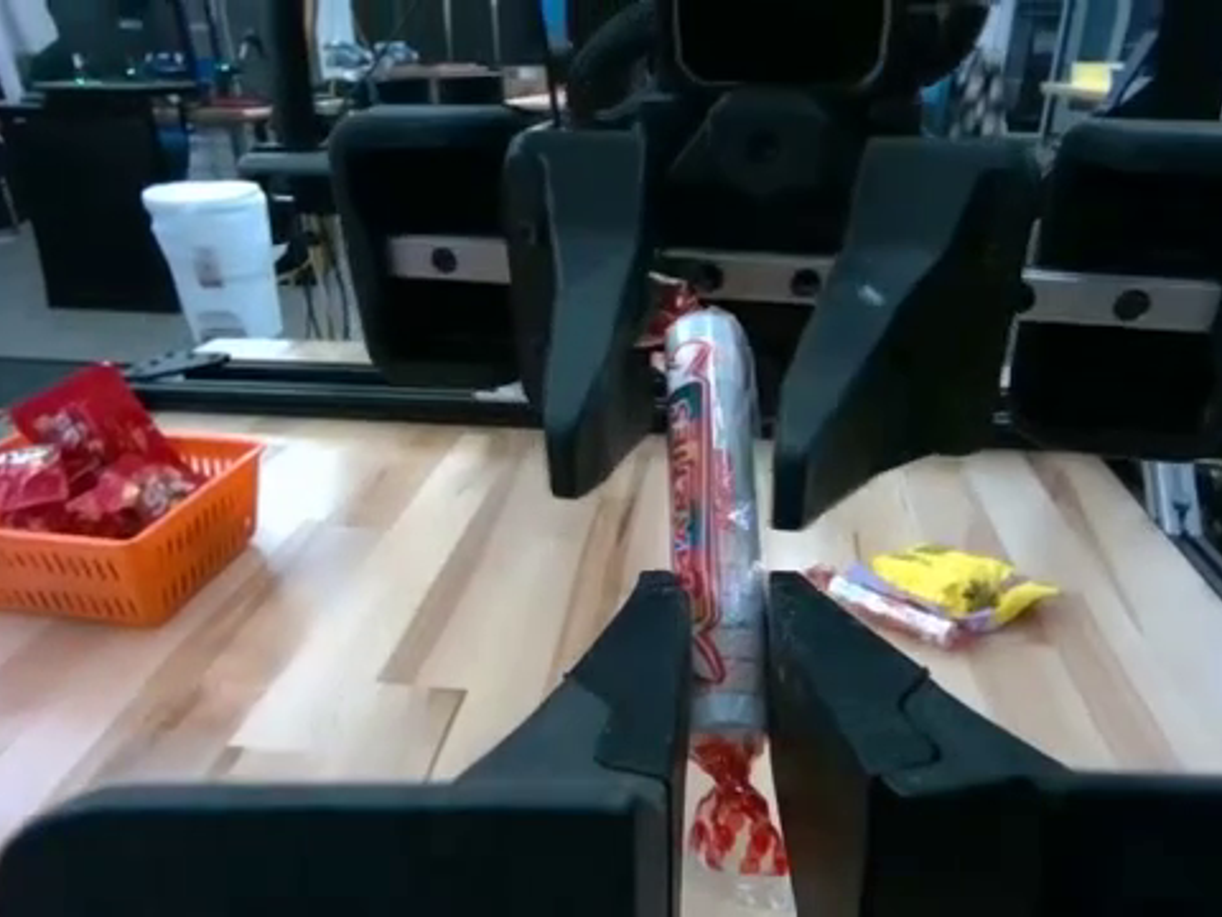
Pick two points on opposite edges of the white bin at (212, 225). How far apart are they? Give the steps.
Physical span ≈ 41.8 cm
Opposite edges: (169, 267), (273, 254)
Apparent span = √((273 − 169)² + (267 − 254)²) = 105 px
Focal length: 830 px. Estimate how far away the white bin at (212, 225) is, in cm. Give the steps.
Distance from the camera = focal length × physical span / apparent span = 830 × 41.8 / 105 = 330.4 cm
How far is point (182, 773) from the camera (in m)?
0.32
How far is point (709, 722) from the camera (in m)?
0.10
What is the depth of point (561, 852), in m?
0.04
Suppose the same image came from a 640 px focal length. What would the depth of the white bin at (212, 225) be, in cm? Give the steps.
Distance from the camera = focal length × physical span / apparent span = 640 × 41.8 / 105 = 254.8 cm
